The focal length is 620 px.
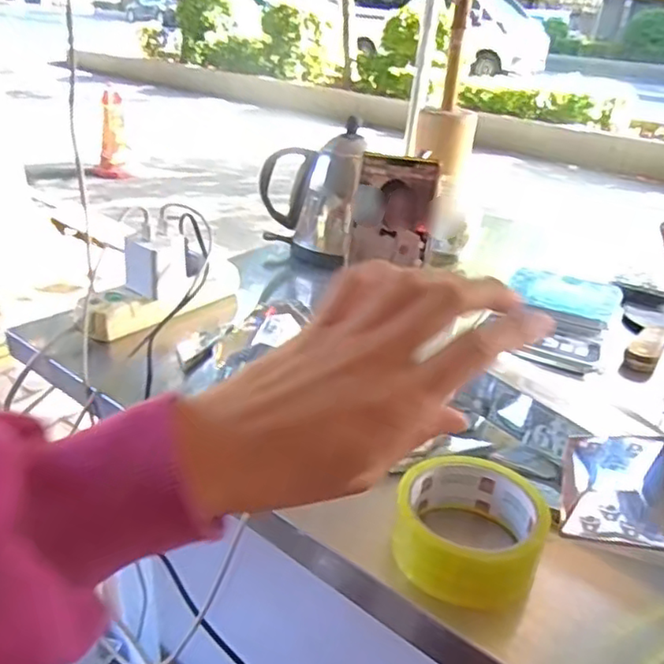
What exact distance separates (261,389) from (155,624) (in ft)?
1.579

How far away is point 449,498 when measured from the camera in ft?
1.379

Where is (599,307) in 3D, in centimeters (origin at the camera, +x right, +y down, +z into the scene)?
(27.9, -2.5, 65.2)

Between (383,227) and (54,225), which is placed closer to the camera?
(383,227)

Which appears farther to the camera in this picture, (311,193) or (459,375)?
(311,193)

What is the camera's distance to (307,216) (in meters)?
0.782

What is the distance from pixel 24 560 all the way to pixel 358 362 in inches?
5.66

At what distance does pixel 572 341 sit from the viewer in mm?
619

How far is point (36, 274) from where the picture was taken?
98.19 inches

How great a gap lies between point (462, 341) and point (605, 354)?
1.394 ft

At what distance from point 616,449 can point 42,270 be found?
2.634 m

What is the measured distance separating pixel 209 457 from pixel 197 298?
436 millimetres

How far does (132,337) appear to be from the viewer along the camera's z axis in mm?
602

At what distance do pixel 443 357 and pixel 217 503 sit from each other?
10.8cm

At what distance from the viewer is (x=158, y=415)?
0.849 feet

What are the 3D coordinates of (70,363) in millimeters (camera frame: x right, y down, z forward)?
(-244, 29, 582)

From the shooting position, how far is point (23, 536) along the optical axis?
227mm

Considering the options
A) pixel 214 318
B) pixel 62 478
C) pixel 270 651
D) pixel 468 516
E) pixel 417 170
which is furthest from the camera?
pixel 214 318

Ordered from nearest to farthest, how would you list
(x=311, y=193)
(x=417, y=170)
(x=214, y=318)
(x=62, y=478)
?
(x=62, y=478) < (x=417, y=170) < (x=214, y=318) < (x=311, y=193)

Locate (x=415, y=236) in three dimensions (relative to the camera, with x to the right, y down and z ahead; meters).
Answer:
(0.073, -0.084, 0.547)

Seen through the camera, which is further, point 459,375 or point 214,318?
point 214,318

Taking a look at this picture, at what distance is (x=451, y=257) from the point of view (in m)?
0.784

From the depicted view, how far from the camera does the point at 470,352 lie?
9.99 inches
